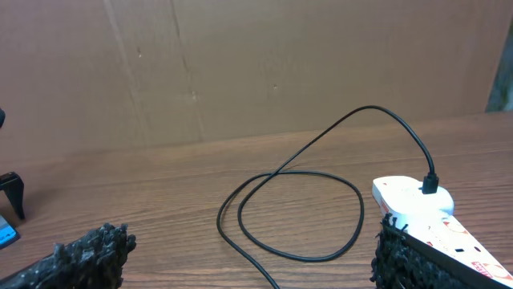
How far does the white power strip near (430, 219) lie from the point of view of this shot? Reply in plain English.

It's roughly 277 mm from the lens.

